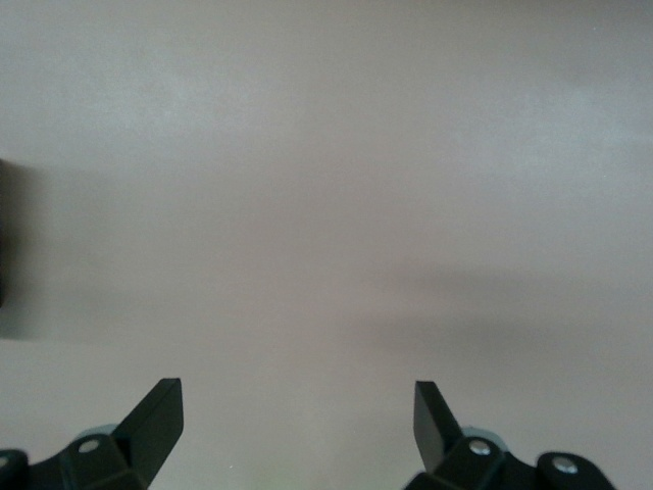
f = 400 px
Q: Which of these is closer to the viewer: point 267,421 or point 121,77?
A: Point 121,77
Q: Which of these is closer to the viewer: point 354,456 or point 102,462?
A: Point 102,462
Q: Depth reading at point 465,344? Roughly is fine.
A: 23in
Q: What is the distance between the camera and point 330,195? Roughly is fine.
A: 21in
Q: What's the as-the-crow-flies distance from point 267,421 to point 330,195? Roughly is fine.
A: 14in
Q: Any idea how far point 121,77 is from point 354,456? Roughly is fine.
A: 25in
Q: I'd like the distance from the camera to point 299,230. Roughly is fine.
A: 22in
